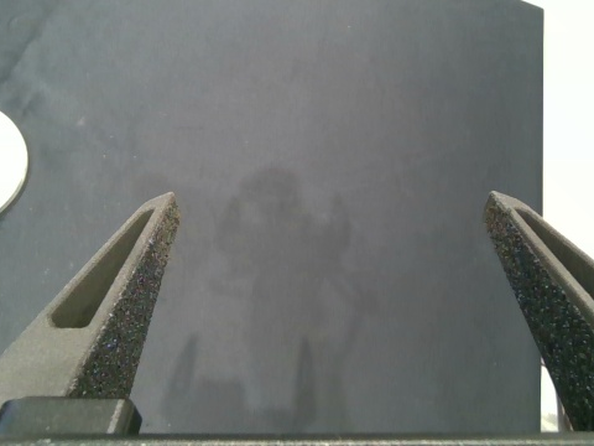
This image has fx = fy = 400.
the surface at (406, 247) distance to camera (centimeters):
43.1
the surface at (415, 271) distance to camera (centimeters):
42.4
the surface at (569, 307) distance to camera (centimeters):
8.4
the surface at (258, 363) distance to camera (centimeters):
36.4
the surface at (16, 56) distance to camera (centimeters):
41.0
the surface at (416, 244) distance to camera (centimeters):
43.4
